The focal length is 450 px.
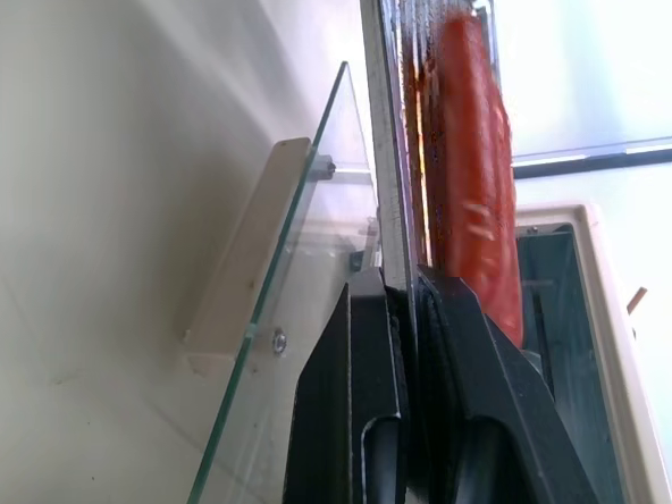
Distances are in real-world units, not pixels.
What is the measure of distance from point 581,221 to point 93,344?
275mm

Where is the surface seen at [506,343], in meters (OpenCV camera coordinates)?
(0.025, 0.013, 0.065)

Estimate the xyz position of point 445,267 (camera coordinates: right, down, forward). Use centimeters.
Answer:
(2.7, 0.4, 11.0)

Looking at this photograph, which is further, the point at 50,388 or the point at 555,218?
the point at 555,218

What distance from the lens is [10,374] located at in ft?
0.398

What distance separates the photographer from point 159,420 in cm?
16.6

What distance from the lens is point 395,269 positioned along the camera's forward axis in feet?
0.247

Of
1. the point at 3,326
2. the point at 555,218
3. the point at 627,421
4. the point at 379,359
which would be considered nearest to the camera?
the point at 379,359

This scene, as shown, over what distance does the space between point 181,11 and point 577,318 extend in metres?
0.265

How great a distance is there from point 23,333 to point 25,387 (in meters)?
0.016

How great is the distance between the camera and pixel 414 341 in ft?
0.231

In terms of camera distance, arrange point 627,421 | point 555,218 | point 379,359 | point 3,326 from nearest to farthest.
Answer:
1. point 379,359
2. point 3,326
3. point 627,421
4. point 555,218

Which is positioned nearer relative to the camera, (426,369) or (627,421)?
(426,369)

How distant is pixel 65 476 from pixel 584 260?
27.1 cm

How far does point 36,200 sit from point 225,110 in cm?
11.2

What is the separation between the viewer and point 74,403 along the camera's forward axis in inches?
5.45

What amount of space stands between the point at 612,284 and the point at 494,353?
0.734 feet

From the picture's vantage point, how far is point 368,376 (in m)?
0.061

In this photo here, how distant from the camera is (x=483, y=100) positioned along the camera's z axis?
0.407 feet

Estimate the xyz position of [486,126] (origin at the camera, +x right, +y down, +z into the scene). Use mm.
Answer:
(41, -34, 122)

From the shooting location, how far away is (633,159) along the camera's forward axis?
97.0 centimetres

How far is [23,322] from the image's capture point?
0.126 metres

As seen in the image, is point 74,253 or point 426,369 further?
point 74,253
